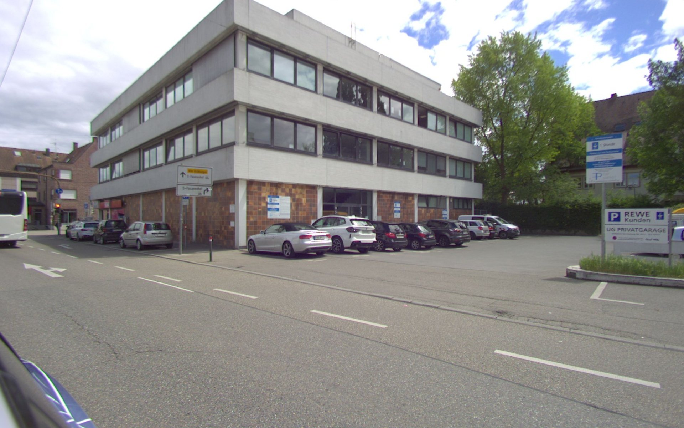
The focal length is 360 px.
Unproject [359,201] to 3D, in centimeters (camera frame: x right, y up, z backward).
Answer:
(195, 91, -2986)

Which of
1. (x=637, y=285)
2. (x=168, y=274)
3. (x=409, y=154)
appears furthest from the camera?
(x=409, y=154)

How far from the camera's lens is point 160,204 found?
2566cm

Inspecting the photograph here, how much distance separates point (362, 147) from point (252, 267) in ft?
60.0

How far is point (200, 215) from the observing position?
20764mm

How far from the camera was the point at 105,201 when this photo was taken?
123 feet

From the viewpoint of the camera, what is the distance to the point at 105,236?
22.5m

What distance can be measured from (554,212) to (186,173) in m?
34.0

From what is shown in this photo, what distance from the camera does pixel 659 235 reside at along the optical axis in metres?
8.28

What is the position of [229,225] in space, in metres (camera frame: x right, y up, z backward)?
(-5.52, -0.64, -18.27)

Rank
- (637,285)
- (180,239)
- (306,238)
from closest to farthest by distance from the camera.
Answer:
(637,285)
(306,238)
(180,239)

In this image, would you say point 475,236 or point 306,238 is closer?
point 306,238

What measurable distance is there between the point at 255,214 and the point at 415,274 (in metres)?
10.8

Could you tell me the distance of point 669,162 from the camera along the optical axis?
28905 mm

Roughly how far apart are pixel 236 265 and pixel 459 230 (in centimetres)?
1393

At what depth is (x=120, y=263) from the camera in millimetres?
13356

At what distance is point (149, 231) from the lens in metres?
18.0

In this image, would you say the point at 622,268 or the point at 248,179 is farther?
the point at 248,179

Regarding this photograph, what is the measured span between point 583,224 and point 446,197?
13.4 meters

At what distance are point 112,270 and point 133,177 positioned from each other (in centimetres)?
2018

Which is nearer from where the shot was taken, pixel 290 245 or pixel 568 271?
pixel 568 271

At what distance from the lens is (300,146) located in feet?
66.9

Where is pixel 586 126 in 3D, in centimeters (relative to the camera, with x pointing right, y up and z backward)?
(3607, 1212, -5121)
